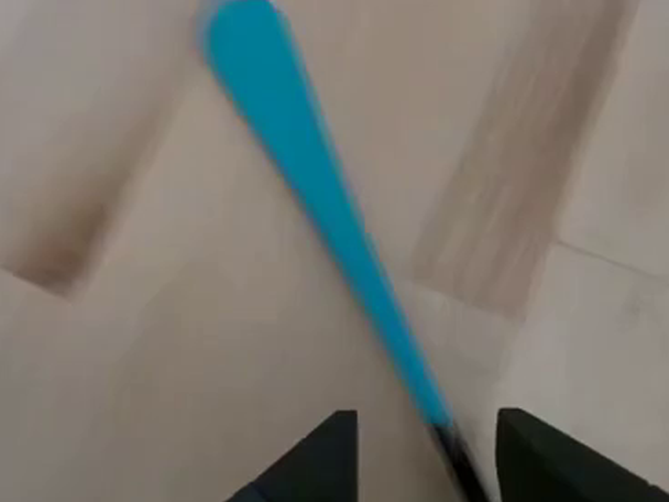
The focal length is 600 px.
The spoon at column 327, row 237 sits 48 mm from the gripper's fingertips.
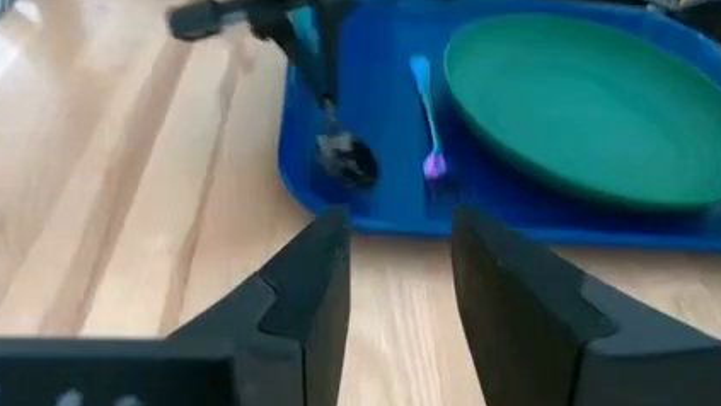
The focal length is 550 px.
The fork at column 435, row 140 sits 318 mm from the gripper's fingertips.
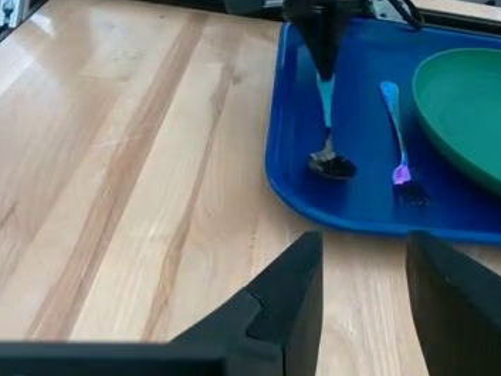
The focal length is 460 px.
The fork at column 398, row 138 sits 316 mm from the gripper's fingertips.
